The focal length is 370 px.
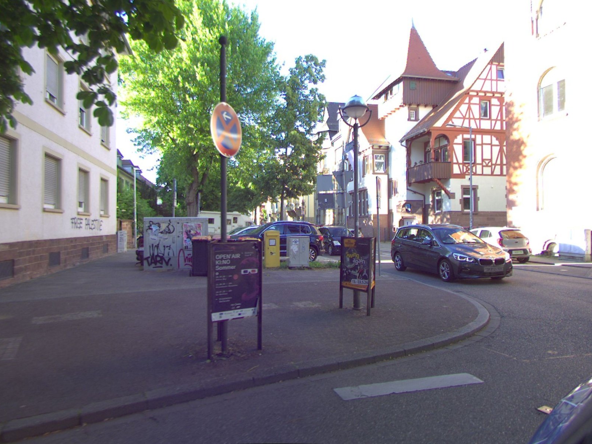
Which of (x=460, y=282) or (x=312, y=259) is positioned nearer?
(x=460, y=282)

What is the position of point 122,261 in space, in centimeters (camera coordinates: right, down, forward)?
(-666, 144, 1378)

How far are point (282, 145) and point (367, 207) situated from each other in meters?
16.1

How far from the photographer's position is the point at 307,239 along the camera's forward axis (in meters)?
12.7

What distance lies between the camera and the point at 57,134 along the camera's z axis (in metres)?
10.8

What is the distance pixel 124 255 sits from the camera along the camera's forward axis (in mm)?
16036

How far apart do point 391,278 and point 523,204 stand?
12.3 meters

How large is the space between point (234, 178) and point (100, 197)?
84.3ft

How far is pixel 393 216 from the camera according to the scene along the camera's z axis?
3579 centimetres

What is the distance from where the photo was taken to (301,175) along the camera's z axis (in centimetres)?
2400

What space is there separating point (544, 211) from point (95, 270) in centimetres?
1909

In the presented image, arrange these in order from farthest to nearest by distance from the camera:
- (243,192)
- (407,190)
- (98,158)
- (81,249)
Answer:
(243,192) > (407,190) > (98,158) > (81,249)

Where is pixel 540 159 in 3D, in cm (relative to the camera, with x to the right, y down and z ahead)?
(1156, -284, 1794)

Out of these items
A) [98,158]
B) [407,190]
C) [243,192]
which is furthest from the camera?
[243,192]

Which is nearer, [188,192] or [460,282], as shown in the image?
[460,282]

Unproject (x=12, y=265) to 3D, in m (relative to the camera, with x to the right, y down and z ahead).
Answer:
(-6.66, 1.00, 8.32)

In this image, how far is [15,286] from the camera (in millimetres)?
7790

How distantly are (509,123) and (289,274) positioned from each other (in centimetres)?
1563

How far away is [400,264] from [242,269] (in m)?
6.08

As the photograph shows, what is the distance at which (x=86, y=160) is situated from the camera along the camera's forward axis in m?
13.6

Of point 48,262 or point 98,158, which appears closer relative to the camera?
point 48,262

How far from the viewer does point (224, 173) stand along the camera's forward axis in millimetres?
42699

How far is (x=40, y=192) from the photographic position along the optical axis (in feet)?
32.2
